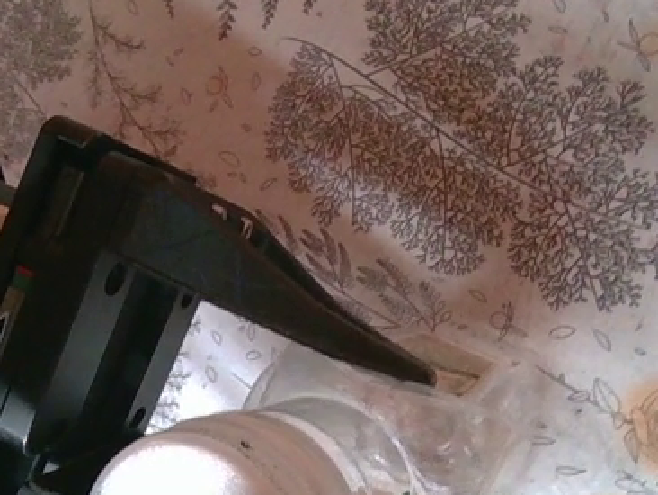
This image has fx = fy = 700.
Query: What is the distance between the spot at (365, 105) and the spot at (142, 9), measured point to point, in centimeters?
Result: ~11.6 cm
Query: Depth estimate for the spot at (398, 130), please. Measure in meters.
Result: ~0.261 m
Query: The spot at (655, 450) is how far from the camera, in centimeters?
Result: ~22.1 cm
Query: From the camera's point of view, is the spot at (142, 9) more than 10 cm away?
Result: Yes
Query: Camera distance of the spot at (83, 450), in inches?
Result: ~6.8 in
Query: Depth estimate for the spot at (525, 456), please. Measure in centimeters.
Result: ~23.4 cm
